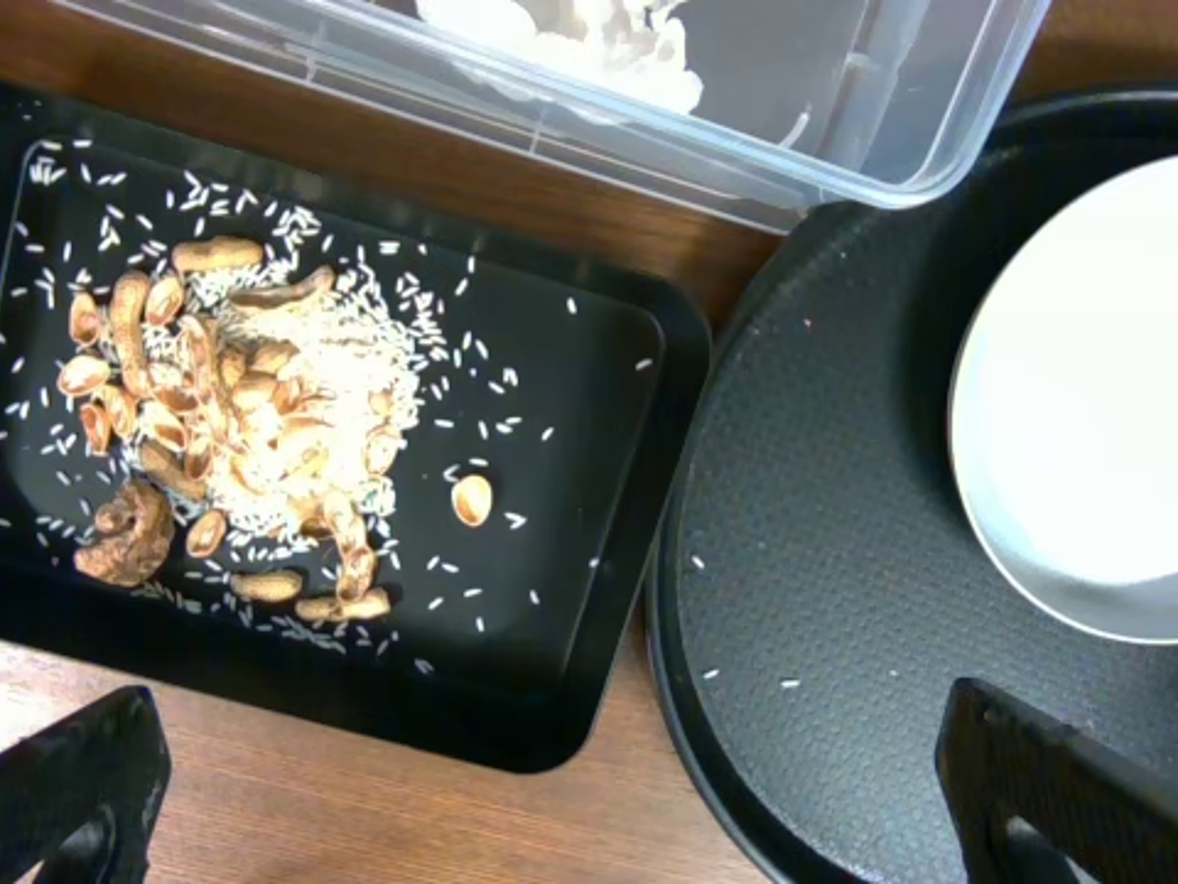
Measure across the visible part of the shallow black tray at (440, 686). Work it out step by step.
Physical span ≈ 19.2 cm
Edge pixels: (196, 689), (329, 181)
Span in the image = √((329 − 196)² + (689 − 181)²) = 525 px
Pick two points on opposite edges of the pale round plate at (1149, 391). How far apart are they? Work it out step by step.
Physical span ≈ 18.9 cm
Edge pixels: (1146, 165), (1146, 642)
Span in the image = 642 − 165 = 477 px
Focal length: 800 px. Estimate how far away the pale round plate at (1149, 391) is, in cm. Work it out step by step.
Distance = focal length × physical span / span in the image = 800 × 18.9 / 477 = 31.7 cm
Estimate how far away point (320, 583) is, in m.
0.321
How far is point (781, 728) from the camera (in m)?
0.337
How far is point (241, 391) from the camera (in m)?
0.297
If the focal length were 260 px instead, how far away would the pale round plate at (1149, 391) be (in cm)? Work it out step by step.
Distance = focal length × physical span / span in the image = 260 × 18.9 / 477 = 10.3 cm
